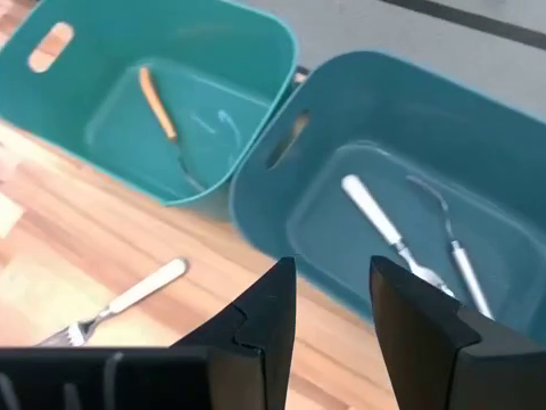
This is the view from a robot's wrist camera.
(1) does the gripper need to shift left to line up with the silver fork @ (73, 336)
Write 1 for yes and 0 for no.
Solution: 1
(2) gripper pushed 100 millimetres where it points... still short of the silver fork @ (73, 336)? Write 1 for yes and 0 for no.
Solution: 1
(3) How should the TCP move vertically in its camera image, up or down, to point straight at the silver fork @ (73, 336)?
Solution: down
(4) How far forward along the tool axis does the white handle @ (354, 187) sit relative to the gripper's fingertips?
Solution: 263 millimetres
(5) Which way should I jog the tool to line it up with the white handle @ (354, 187), left or right?
Solution: right
